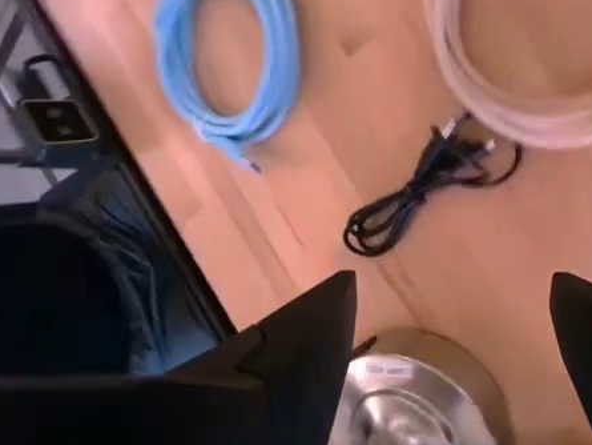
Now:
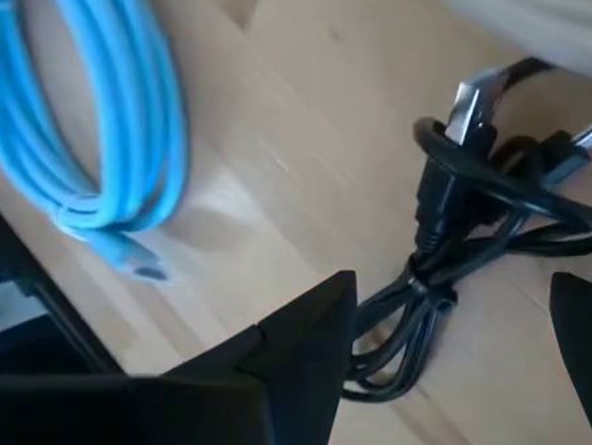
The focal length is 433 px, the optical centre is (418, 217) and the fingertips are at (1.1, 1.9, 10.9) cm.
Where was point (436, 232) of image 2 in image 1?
[425, 169]
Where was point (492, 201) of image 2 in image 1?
[450, 161]
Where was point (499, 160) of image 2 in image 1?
[458, 147]
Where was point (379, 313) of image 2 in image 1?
[389, 204]
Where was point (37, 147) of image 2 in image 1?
[188, 81]
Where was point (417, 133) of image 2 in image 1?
[431, 129]
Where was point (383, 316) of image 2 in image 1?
[386, 207]
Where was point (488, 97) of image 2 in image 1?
[455, 122]
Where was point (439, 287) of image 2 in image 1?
[419, 194]
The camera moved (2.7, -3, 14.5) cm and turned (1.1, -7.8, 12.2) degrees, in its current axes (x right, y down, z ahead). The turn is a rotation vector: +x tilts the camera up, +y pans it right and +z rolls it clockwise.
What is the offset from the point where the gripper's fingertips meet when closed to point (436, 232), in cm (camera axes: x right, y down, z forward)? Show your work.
In image 1: (425, 169)
Lens distortion: small
Without the rotation = (425, 169) rotated by (-1.1, 7.8, -12.2) degrees = (474, 170)
Shift in y = 170 - 232 = -62 px
Pixels from centre = 170 - 217 = -47 px
Depth = (focal length * move down - pixels from centre * move ahead) / shift = (433 * (-3) - (-47) * 14.5) / (-62) = (-1299 - (-681.5)) / (-62) = -617.5 / (-62) = 10.0 cm
Right of the camera = (x - centre x) * depth / focal length = (436 - 418) * 10.0 / 433 = 0.4 cm
Down from the camera = (y - centre y) * depth / focal length = (232 - 217) * 10.0 / 433 = 0.3 cm
From the fingertips = (right, down, depth) - fingertips = (0.4, 0.3, 10.0) - (1.1, 1.9, 10.9) = (-0.7, -1.6, -0.9) cm
Between the fingers? maybe
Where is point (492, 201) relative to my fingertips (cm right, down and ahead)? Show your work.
In image 1: (450, 161)
Lens distortion: small
Without the rotation = (450, 161) rotated by (-1.1, 7.8, -12.2) degrees = (498, 157)
Shift in y = 157 - 201 = -44 px
Pixels from centre = 157 - 217 = -60 px
Depth = (focal length * move down - pixels from centre * move ahead) / shift = (433 * (-3) - (-60) * 14.5) / (-44) = (-1299 - (-870)) / (-44) = -429 / (-44) = 9.8 cm
Right of the camera = (x - centre x) * depth / focal length = (492 - 418) * 9.8 / 433 = 1.7 cm
Down from the camera = (y - centre y) * depth / focal length = (201 - 217) * 9.8 / 433 = -0.4 cm
From the fingertips = (right, down, depth) - fingertips = (1.7, -0.4, 9.8) - (1.1, 1.9, 10.9) = (0.6, -2.3, -1.1) cm
Between the fingers? no
